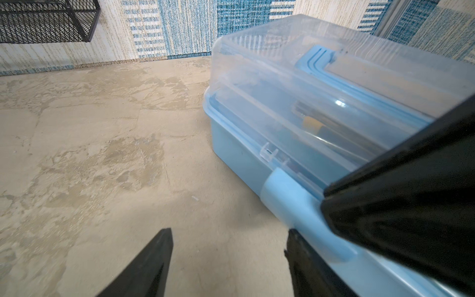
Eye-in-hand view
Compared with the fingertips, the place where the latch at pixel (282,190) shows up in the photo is higher.
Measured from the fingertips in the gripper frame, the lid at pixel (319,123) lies 5.8 cm right, 5.2 cm up and 3.6 cm forward.
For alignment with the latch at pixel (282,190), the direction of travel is right.
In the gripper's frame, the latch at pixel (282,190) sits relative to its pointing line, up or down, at 2.8 cm up.
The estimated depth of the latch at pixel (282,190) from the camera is 8.7 cm.
